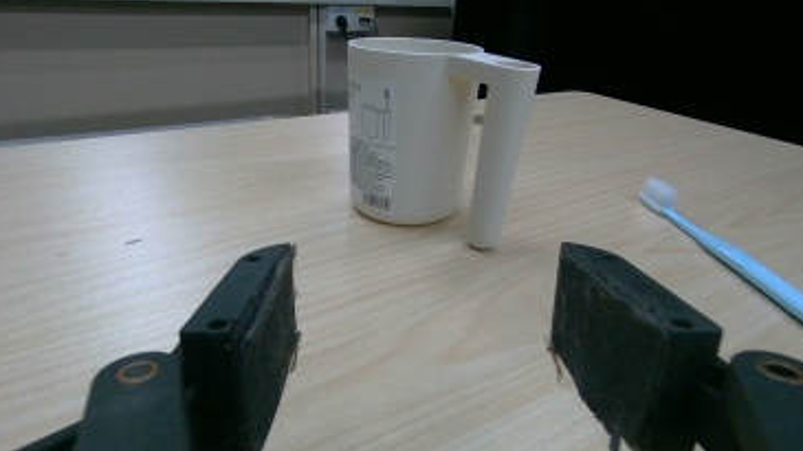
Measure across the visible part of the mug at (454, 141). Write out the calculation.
Physical span ≈ 9.2 cm
Edges: (351, 116), (518, 157)
Span in the image = √((518 - 351)² + (157 - 116)²) = 172 px
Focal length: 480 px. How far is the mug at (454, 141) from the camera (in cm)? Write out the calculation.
Distance from the camera = focal length · physical span / span in the image = 480 · 9.2 / 172 = 25.7 cm
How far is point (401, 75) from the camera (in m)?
0.235
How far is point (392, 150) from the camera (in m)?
0.254
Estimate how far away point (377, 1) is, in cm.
150.7
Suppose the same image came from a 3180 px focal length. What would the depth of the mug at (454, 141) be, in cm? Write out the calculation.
Distance from the camera = focal length · physical span / span in the image = 3180 · 9.2 / 172 = 170.1 cm
